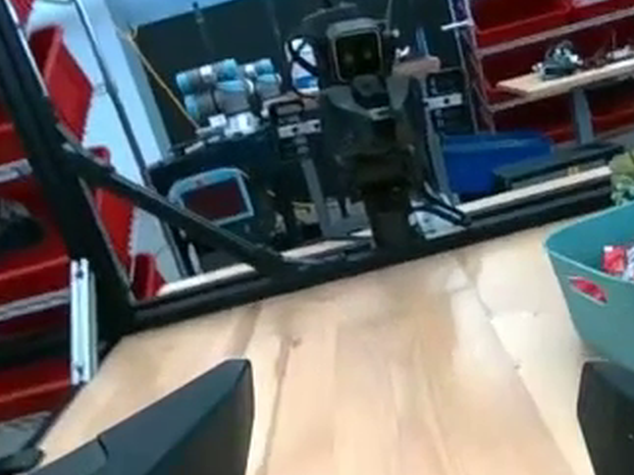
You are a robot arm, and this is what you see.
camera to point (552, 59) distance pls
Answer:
307.0 cm
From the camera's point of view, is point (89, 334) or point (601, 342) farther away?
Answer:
point (89, 334)
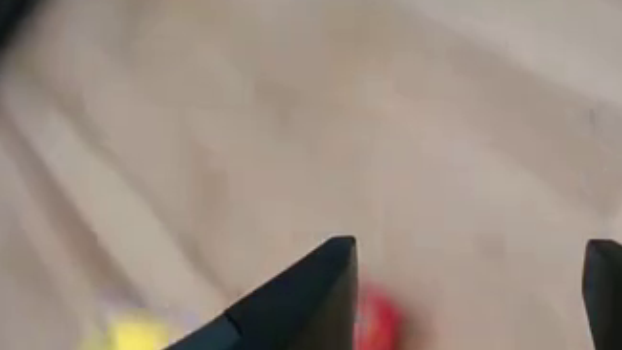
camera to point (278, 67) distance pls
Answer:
40.1 cm
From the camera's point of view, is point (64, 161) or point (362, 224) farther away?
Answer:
point (64, 161)
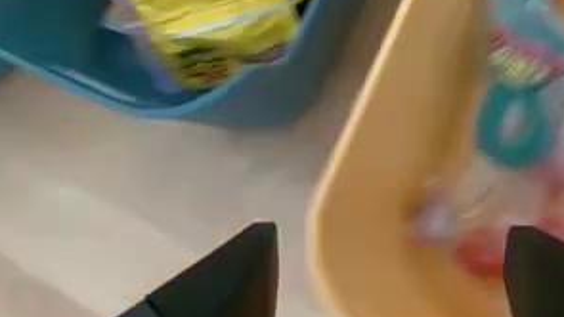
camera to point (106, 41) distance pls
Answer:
30.2 cm
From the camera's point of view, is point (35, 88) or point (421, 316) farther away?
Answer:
point (35, 88)
